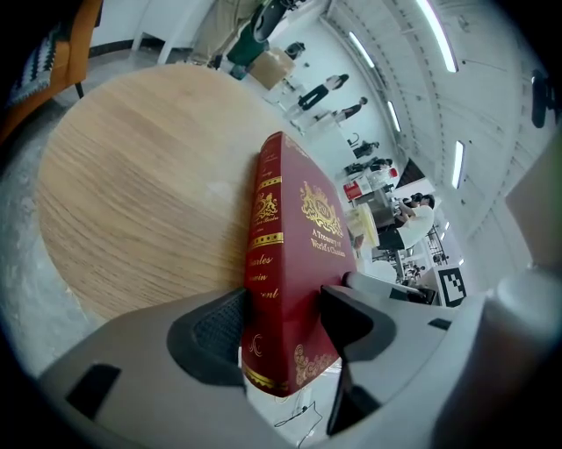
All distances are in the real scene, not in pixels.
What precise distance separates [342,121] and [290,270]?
5.240 metres

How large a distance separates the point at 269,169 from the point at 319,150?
2.502 meters

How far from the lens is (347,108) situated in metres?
3.277

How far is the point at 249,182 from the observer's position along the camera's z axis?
16.0 centimetres

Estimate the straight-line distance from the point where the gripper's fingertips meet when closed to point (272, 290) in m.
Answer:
0.034

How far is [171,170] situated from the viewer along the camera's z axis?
3.68 inches

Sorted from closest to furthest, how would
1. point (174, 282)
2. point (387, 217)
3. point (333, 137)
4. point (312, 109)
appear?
point (174, 282), point (387, 217), point (333, 137), point (312, 109)

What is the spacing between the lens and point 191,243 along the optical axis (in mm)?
94

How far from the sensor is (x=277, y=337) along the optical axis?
0.066 metres

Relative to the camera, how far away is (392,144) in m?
3.778

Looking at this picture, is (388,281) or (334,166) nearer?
(388,281)

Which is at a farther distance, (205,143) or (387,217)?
(387,217)

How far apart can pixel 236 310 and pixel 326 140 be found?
2.550 metres

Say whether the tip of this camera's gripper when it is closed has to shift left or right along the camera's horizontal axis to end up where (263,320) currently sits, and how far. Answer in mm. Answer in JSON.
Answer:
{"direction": "left", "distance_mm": 20}

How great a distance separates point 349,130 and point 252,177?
532.0cm

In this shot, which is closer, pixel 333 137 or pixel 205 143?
pixel 205 143

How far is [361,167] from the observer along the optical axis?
401.8cm

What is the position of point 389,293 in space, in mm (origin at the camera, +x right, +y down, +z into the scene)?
(118, 79, 113)

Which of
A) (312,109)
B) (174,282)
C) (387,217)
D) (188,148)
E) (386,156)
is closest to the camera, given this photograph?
(174,282)

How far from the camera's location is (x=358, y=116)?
3.306m

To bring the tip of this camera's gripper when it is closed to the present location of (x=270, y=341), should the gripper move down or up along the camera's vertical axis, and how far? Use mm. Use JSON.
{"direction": "down", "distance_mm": 21}

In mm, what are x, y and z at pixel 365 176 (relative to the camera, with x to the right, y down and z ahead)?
(284, -158, 397)

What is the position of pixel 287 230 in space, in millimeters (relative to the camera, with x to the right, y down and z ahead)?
(4, 6, 100)

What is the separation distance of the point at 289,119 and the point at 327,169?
46.22 inches

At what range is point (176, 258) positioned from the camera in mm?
82

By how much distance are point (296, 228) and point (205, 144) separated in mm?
139

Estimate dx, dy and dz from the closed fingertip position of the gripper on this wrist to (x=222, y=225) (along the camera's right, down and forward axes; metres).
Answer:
(-0.065, -0.050, 0.009)
